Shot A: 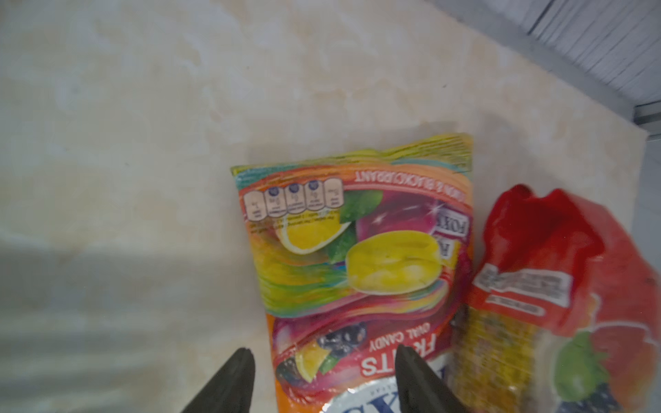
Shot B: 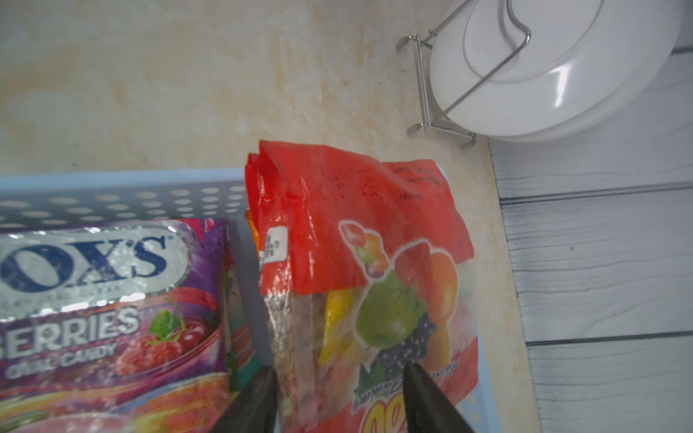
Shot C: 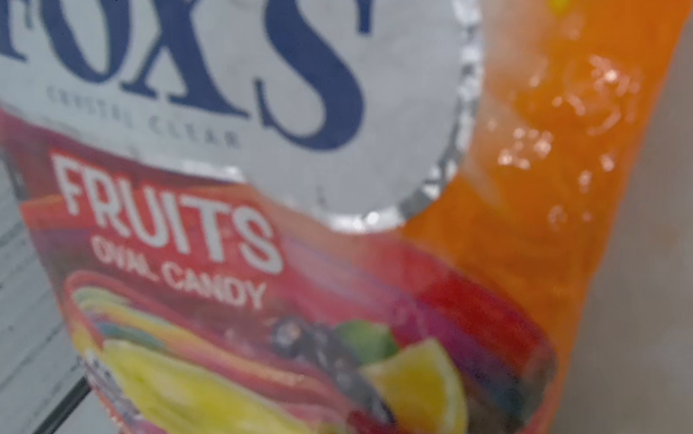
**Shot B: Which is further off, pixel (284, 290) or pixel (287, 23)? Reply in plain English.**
It would be pixel (287, 23).

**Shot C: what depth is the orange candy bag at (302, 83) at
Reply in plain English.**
I'd say 6.1 cm.

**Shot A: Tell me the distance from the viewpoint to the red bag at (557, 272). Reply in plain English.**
I'd say 10.6 cm.

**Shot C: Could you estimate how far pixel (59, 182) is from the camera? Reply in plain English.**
Pixel (59, 182) sits about 9.4 cm away.

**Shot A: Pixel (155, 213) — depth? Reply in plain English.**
Depth: 9.8 cm.

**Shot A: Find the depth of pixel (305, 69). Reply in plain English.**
Approximately 11.4 cm.

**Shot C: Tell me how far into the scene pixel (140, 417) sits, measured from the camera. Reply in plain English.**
The depth is 12.6 cm.

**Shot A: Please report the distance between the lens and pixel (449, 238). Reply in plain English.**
The depth is 11.9 cm.

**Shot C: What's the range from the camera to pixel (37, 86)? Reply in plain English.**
Around 8.5 cm.

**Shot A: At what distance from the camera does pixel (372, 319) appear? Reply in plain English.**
It's roughly 10.9 cm from the lens.

